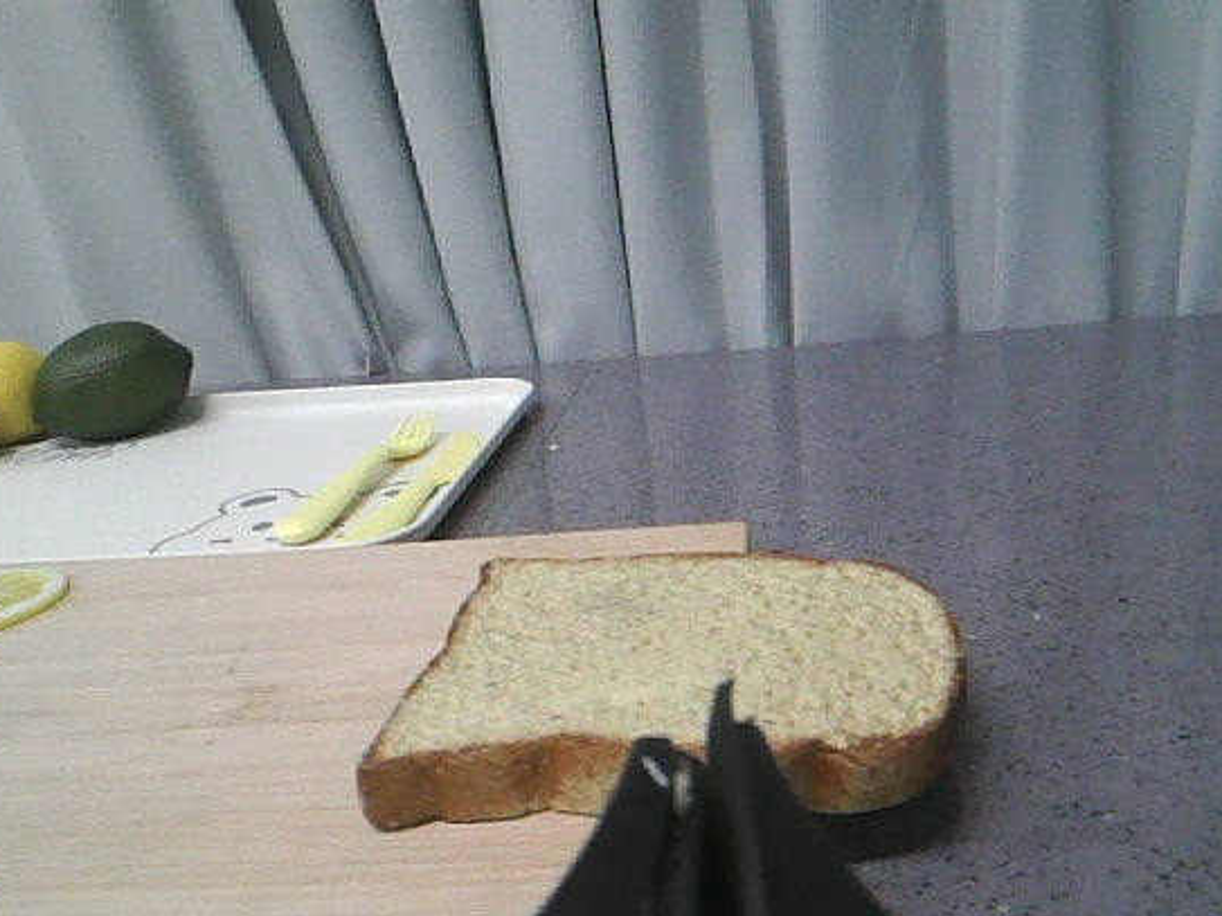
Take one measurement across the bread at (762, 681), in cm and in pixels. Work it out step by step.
True size ≈ 14.1 cm
Edge pixels: (405, 694), (965, 675)
Size in the image = √((965 − 405)² + (694 − 675)²) = 560 px
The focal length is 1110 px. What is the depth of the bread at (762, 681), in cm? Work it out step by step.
Distance from the camera = focal length × true size ÷ size in the image = 1110 × 14.1 ÷ 560 = 27.9 cm
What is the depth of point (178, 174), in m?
0.75
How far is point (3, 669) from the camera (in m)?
0.36
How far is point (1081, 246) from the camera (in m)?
0.72
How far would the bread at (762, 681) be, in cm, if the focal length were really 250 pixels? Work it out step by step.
Distance from the camera = focal length × true size ÷ size in the image = 250 × 14.1 ÷ 560 = 6.3 cm
